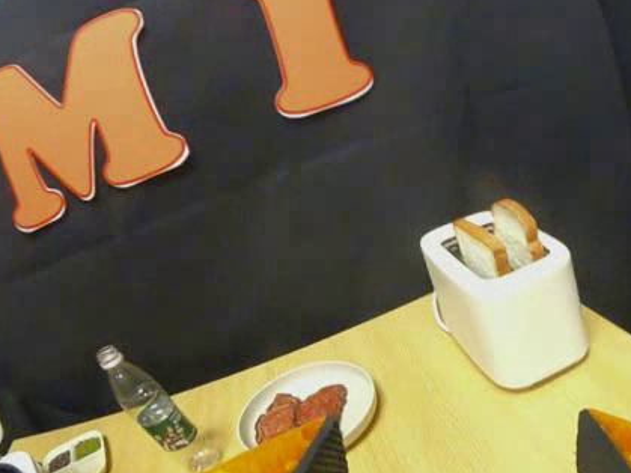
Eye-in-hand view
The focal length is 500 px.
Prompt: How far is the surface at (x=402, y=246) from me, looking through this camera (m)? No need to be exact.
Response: It's roughly 0.82 m from the lens.

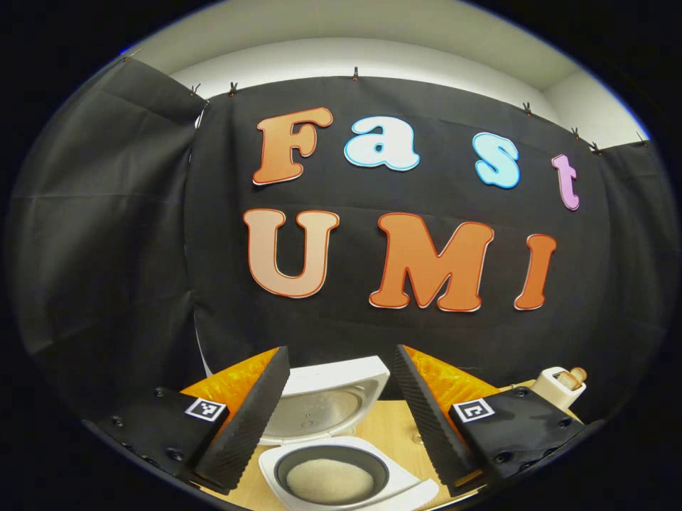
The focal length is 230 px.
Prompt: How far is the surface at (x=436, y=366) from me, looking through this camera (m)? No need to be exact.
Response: It's roughly 0.11 m from the lens.

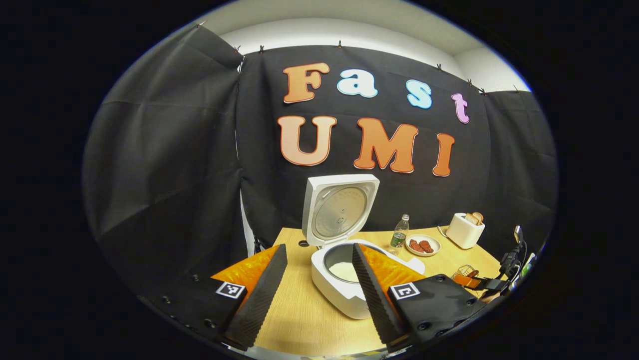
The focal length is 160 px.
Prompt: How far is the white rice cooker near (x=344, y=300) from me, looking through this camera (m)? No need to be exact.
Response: It's roughly 0.26 m from the lens.

